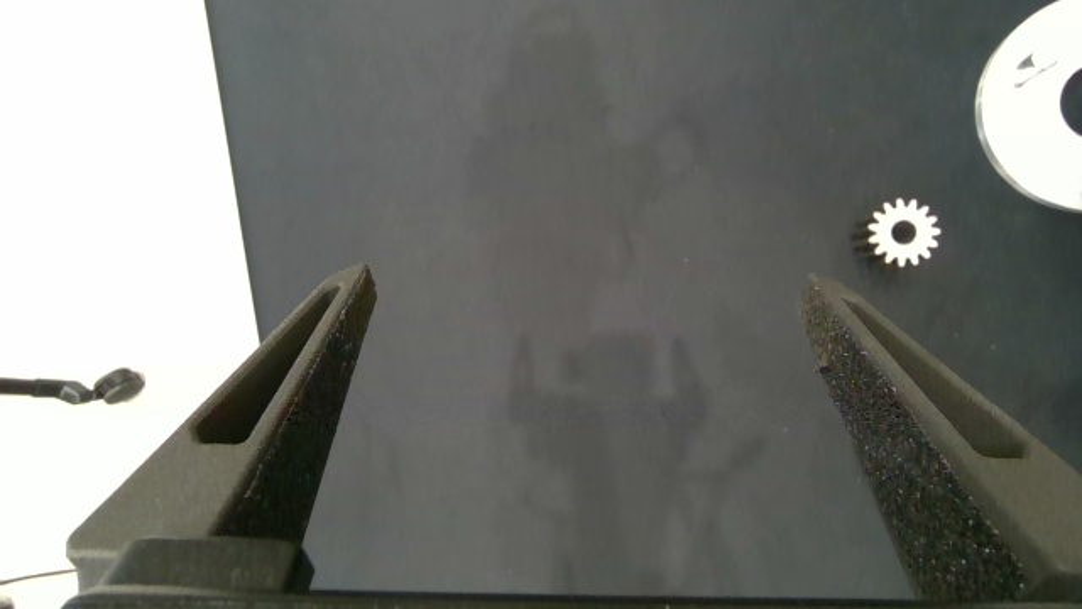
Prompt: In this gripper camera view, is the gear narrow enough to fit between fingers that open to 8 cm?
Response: yes

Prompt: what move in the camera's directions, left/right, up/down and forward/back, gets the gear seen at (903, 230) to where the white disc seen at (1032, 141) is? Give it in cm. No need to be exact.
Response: 9 cm to the right, 6 cm up and 0 cm forward

